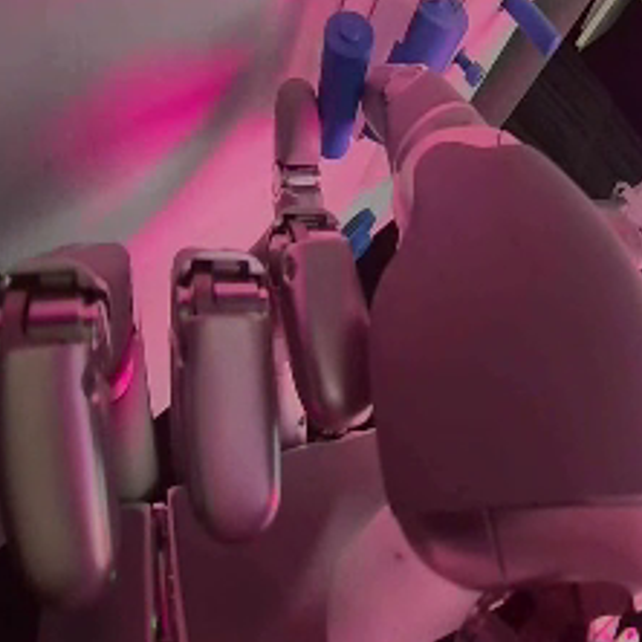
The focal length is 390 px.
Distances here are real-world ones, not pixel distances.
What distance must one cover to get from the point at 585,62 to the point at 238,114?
281.1 cm

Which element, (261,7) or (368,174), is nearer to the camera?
(261,7)

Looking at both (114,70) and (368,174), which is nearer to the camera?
(114,70)

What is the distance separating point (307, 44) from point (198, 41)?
4.5 cm

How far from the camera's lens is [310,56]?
0.13 metres

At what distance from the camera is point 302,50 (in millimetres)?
124

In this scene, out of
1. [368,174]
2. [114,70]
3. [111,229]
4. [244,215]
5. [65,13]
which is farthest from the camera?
[368,174]

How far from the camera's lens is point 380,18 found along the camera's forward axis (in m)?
0.12

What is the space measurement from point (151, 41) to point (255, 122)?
62mm

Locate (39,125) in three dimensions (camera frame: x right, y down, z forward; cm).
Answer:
(-7.1, -3.4, 7.7)

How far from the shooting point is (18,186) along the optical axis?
0.09 metres

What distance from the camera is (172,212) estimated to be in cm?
14.7

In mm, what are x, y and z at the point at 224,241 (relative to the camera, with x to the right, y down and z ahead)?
(-51, -32, 199)

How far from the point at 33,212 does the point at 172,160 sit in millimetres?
48

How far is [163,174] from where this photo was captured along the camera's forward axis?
0.13 meters

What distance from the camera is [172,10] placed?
0.262ft

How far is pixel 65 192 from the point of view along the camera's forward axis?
0.324 ft

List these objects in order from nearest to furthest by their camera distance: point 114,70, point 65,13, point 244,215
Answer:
point 65,13, point 114,70, point 244,215

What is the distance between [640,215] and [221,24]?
1.122 feet

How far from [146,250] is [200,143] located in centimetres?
4.7

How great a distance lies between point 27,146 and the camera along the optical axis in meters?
0.08

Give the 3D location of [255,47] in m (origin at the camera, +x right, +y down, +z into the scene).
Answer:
(-0.022, -0.068, 0.110)
